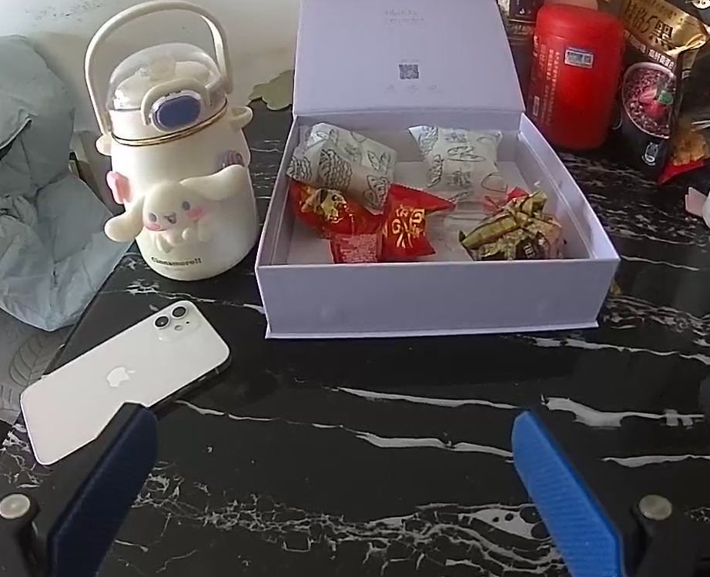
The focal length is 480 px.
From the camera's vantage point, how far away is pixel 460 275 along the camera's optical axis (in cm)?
26.8

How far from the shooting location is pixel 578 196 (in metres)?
0.316

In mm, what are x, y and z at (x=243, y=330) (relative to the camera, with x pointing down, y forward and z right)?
(28, 313, -75)

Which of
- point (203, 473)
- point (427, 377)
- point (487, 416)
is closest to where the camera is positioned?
point (203, 473)

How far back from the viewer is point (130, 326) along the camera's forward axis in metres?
0.317

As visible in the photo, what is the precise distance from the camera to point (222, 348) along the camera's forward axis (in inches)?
11.45

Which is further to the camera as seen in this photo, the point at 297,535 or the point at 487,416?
the point at 487,416

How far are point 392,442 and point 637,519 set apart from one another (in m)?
0.190

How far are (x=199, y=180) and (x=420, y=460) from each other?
0.206m

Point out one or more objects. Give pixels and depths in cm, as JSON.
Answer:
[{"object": "cream character bottle", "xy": [174, 162], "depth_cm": 27.0}, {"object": "red canister", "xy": [574, 75], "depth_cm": 42.0}, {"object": "marble table", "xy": [352, 549], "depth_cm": 20.6}, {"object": "white phone", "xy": [125, 380], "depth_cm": 27.1}]

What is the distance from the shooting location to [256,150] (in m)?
0.502

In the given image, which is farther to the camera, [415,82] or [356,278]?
[415,82]

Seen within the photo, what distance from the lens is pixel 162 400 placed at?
26.4cm

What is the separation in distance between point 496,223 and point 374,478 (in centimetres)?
17.3

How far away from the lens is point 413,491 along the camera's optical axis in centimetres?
22.7

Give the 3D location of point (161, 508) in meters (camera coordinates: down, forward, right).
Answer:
(0.119, 0.219, -0.102)

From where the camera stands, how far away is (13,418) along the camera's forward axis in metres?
0.599

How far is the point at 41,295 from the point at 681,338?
2.670 feet
